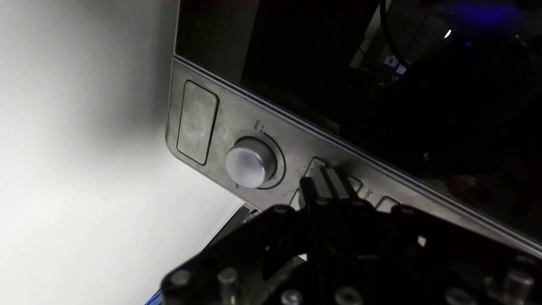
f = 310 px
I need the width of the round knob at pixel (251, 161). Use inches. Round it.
1 inch
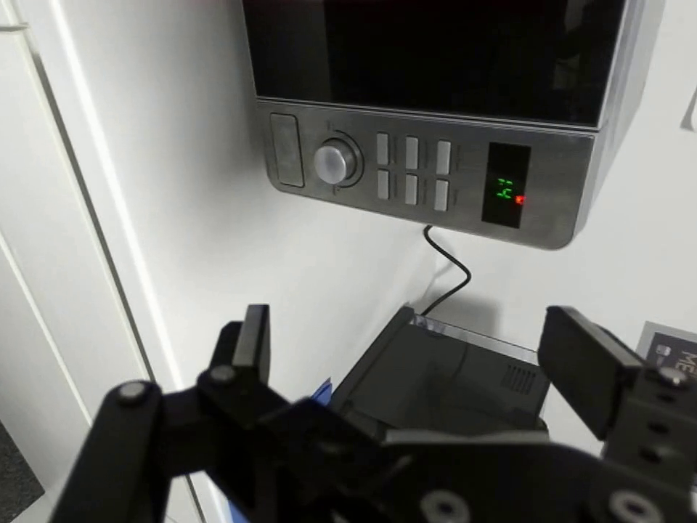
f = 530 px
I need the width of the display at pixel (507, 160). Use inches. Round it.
1 inch
